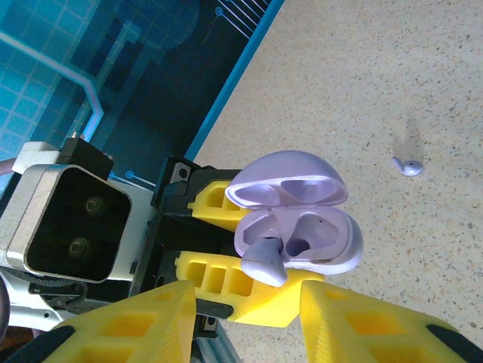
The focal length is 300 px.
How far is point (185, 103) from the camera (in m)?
0.709
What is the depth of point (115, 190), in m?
0.134
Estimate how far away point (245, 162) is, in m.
0.513
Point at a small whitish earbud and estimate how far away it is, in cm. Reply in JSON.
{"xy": [411, 168], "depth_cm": 27.9}
